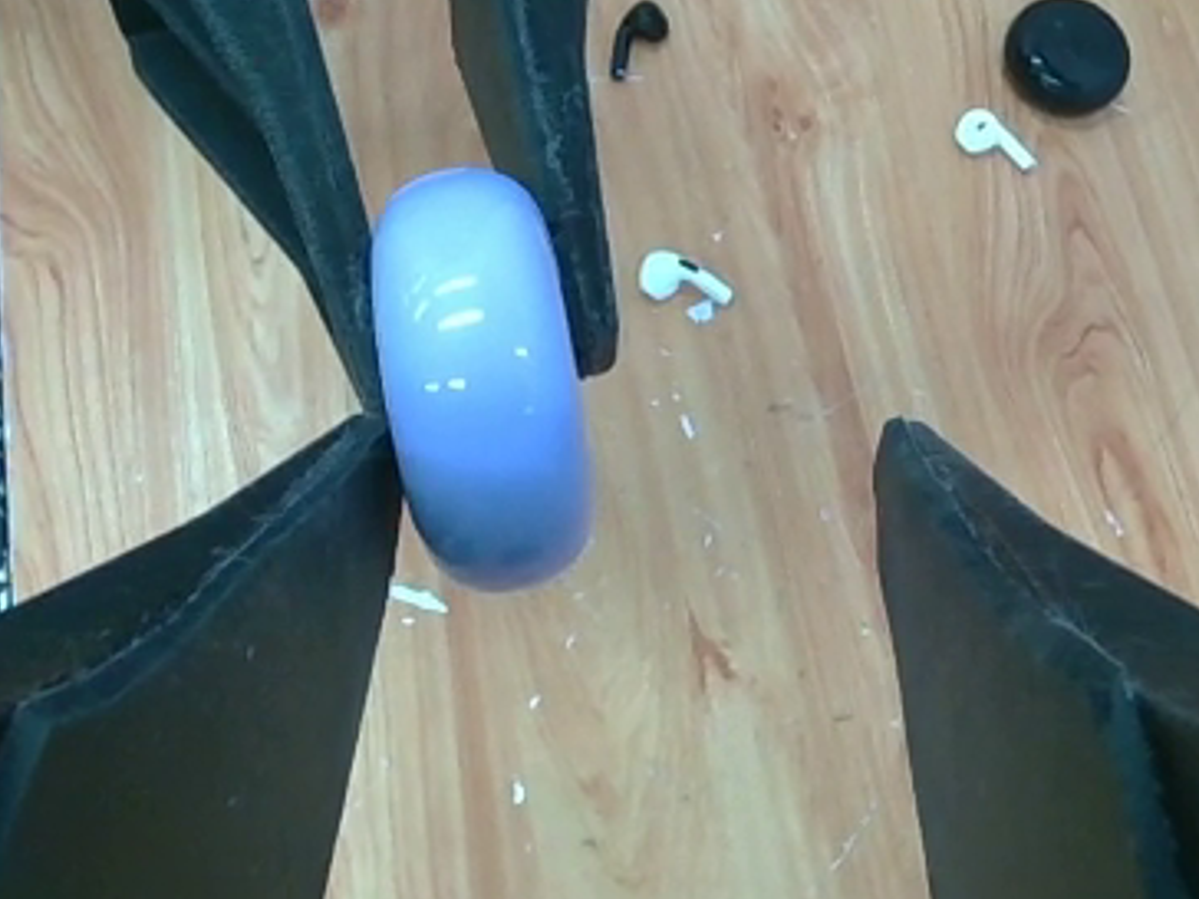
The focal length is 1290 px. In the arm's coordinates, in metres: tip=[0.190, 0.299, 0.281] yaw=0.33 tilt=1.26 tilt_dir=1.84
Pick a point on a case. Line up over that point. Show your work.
Case: at (479, 377)
Spot straight below the gripper: (505, 668)
Error right in the picture ≈ -0.019 m
Error up in the picture ≈ 0.002 m
Picture right, in the arm's axes = (cos(yaw), sin(yaw)) = (cos(0.33), sin(0.33)) = (0.946, 0.324)
Picture up, in the arm's axes = (-sin(yaw), cos(yaw)) = (-0.324, 0.946)
Move = error right × picture right + error up × picture up = -0.019 × (0.946, 0.324) + 0.002 × (-0.324, 0.946) = (-0.019, -0.004) m
New position = tip + move = (0.190, 0.299) + (-0.019, -0.004) = (0.171, 0.295) m
Distance to move = √((-0.019)² + (-0.004)²) = 0.019 m
Lined up to begin with (within 0.02 m)? 0.019 < 0.02, so yes
